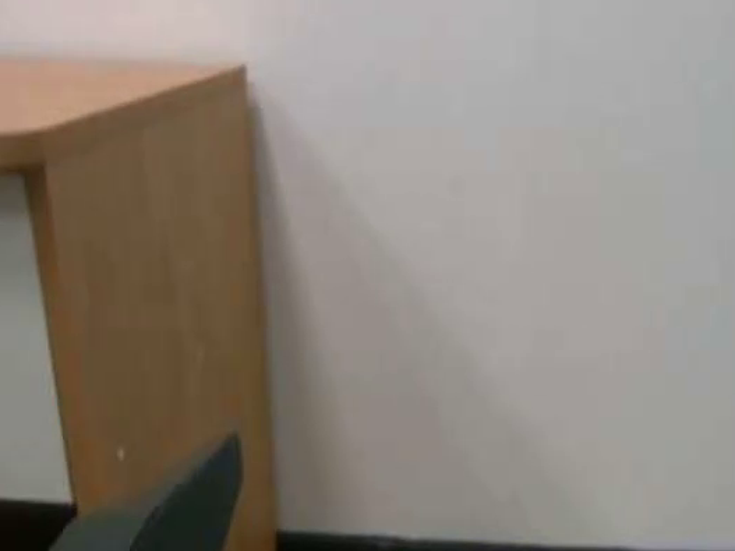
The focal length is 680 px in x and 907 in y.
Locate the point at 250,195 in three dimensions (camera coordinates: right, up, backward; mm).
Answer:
(-108, 55, -677)

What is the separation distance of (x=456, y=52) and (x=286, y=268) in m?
0.237

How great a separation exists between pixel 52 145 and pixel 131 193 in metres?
0.082

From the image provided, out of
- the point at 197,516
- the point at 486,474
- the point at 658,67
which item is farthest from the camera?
the point at 486,474

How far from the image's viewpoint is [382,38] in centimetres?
65.8

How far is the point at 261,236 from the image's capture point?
27.95 inches

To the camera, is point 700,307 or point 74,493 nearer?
point 74,493

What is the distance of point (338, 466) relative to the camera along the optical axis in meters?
0.760

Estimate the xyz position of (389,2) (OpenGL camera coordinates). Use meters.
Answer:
(0.024, 0.188, -0.651)

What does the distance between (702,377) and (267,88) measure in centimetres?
49.2

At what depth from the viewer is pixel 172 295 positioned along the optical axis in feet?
1.674

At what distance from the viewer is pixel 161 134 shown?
493mm

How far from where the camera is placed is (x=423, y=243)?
2.266 feet

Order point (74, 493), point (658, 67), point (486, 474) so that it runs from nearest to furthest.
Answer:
point (74, 493) → point (658, 67) → point (486, 474)

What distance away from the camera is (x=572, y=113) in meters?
0.640

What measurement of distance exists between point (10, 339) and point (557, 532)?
560 mm

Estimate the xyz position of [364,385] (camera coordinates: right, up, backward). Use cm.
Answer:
(-0.1, -9.0, -73.4)

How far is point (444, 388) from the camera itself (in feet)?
2.360

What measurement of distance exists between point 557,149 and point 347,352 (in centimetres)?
26.7

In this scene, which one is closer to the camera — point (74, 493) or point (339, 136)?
point (74, 493)

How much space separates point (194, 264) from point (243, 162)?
0.425 ft

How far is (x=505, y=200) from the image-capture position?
66.7 cm

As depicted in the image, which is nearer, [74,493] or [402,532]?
[74,493]
